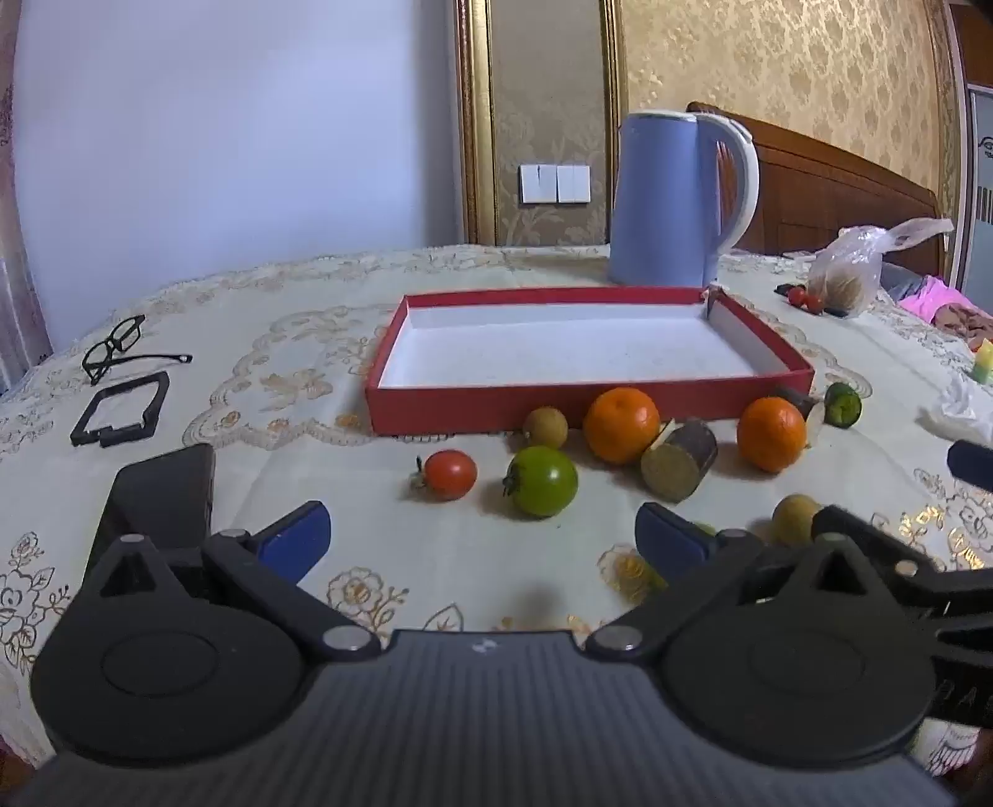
Input: Would the lens need a shorter focus distance for the small round red tomato @ (450, 472) than for the blue kettle @ (670, 236)?
Output: Yes.
Input: Suppose a cable pulls the blue kettle @ (670, 236) and the round green tomato @ (543, 480) toward the lens at the same speed. Does the round green tomato @ (543, 480) arrive first?
Output: Yes.
Input: Would a line sliding down from the top of the photo reach the blue kettle @ (670, 236) before the round green tomato @ (543, 480)?
Output: Yes.
Input: Which arrow key, left or right, moves a cursor on this image from the small round red tomato @ (450, 472) toward the blue kettle @ (670, 236)?
Output: Right.
Input: Suppose someone exchanges the positions of the blue kettle @ (670, 236) and the small round red tomato @ (450, 472); where would the blue kettle @ (670, 236) sit relative to the small round red tomato @ (450, 472) in the photo, right or left?
Output: Left.
